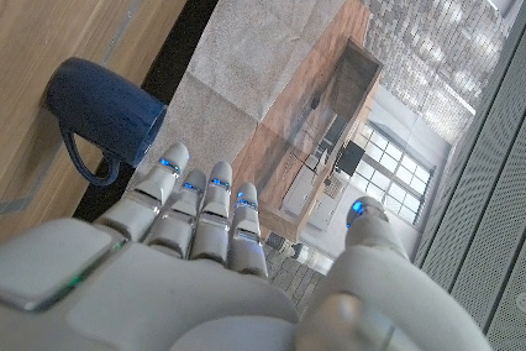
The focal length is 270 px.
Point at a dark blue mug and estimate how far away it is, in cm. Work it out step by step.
Pixel: (105, 109)
Edge pixels: (72, 160), (121, 77)
Size in the image = √((121 − 72)² + (160 − 77)²) = 96 px
True size ≈ 10.6 cm
Depth = focal length × true size / size in the image = 270 × 10.6 / 96 = 29.8 cm
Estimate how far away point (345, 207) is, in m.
0.748
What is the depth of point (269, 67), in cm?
65.6
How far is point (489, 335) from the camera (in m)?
1.151
